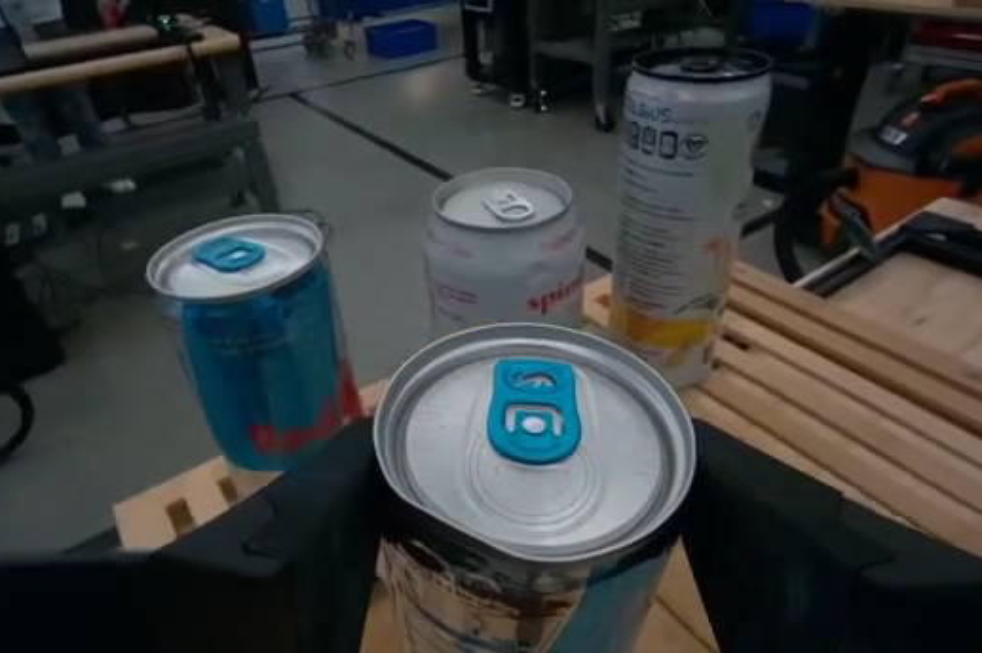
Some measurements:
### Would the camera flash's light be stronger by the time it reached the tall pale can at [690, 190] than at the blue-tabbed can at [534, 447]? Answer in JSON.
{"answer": "no"}

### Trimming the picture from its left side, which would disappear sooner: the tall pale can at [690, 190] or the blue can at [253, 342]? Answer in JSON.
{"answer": "the blue can"}

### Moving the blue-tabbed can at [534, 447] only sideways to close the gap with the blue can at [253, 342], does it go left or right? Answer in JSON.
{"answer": "left"}

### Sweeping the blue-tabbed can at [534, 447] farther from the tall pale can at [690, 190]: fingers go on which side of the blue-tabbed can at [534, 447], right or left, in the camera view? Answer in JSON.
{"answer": "right"}

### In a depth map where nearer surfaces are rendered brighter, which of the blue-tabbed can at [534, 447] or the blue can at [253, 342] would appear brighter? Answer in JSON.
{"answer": "the blue-tabbed can"}

